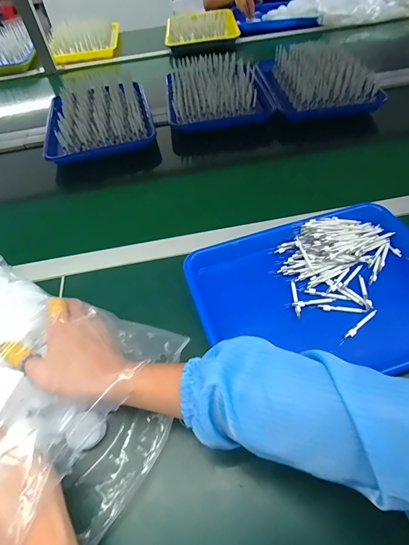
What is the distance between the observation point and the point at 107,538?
0.286 metres

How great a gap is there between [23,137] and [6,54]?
436 mm

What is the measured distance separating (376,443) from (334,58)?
0.734m

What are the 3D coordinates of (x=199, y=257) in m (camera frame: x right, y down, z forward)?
(-0.008, -0.021, 0.450)

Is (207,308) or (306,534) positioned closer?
(306,534)

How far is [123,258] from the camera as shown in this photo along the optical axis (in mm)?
523

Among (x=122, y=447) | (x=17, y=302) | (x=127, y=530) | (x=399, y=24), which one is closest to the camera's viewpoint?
(x=127, y=530)

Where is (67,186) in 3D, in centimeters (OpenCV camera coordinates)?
(-30.3, -19.2, 70.4)

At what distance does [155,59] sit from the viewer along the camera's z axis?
97.6 cm

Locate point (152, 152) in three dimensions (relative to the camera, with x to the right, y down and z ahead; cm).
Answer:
(-11.4, -26.1, 69.2)

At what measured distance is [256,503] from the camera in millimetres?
321

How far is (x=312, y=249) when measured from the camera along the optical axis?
0.448m

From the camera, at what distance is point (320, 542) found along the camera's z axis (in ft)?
0.972

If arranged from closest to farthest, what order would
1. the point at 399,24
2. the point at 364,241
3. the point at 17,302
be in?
the point at 17,302 < the point at 364,241 < the point at 399,24

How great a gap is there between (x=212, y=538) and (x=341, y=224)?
409 millimetres

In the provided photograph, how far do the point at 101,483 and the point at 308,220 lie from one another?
16.34 inches

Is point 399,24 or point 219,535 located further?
point 399,24

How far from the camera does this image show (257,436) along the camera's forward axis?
247mm

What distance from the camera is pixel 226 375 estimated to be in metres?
0.259

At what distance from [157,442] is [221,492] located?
8.4cm

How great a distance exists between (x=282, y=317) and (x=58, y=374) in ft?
0.882

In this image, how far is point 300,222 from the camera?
0.470 m

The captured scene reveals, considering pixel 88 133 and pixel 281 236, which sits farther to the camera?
pixel 88 133
